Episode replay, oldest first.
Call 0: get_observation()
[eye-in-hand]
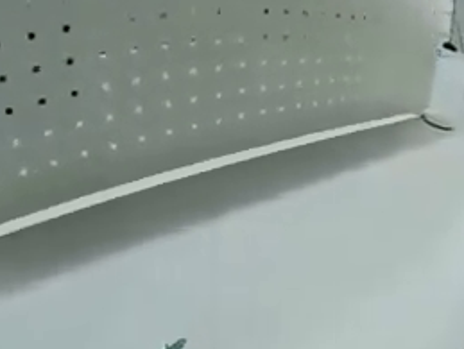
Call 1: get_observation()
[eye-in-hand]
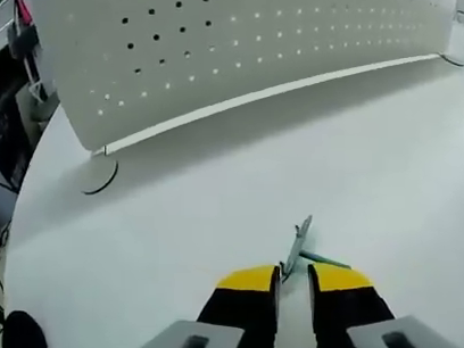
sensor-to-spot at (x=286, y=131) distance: 8.9 inches
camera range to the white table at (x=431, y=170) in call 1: 6.2 inches
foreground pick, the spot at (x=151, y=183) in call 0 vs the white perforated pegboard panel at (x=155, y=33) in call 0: the white perforated pegboard panel at (x=155, y=33) in call 0
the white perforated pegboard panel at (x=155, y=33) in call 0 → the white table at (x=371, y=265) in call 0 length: 9.5 inches
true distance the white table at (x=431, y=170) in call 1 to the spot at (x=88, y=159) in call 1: 14.0 inches
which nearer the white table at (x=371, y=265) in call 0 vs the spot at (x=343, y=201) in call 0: the white table at (x=371, y=265) in call 0
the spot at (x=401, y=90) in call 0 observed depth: 20.4 inches
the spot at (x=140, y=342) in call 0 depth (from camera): 7.6 inches
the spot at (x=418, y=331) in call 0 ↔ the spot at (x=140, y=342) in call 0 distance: 6.7 inches
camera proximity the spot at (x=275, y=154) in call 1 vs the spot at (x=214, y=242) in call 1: the spot at (x=214, y=242) in call 1
